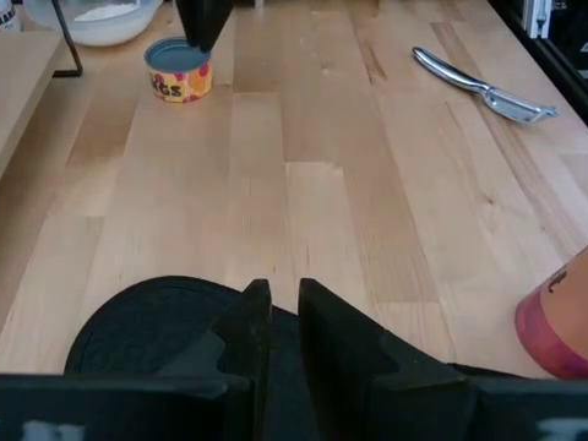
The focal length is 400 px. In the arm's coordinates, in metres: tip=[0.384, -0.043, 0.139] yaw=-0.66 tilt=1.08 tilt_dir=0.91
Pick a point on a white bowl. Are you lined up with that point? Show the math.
White bowl: at (109, 23)
Where the gripper would land if lowered vertically: (263, 433)
Gap right in the image ≈ -0.157 m
Gap up in the image ≈ 0.385 m
Image right, in the arm's axes = (cos(yaw), sin(yaw)) = (cos(-0.66), sin(-0.66)) = (0.790, -0.613)
Image up, in the arm's axes = (-sin(yaw), cos(yaw)) = (0.613, 0.790)
Move = gap right × image right + gap up × image up = -0.157 × (0.790, -0.613) + 0.385 × (0.613, 0.790) = (0.112, 0.400) m
Target = tip + move = (0.384, -0.043) + (0.112, 0.400) = (0.496, 0.357) m
Distance to move = √(0.112² + 0.400²) = 0.415 m
Lined up (within 0.02 m)? 0.415 ≥ 0.02, so no
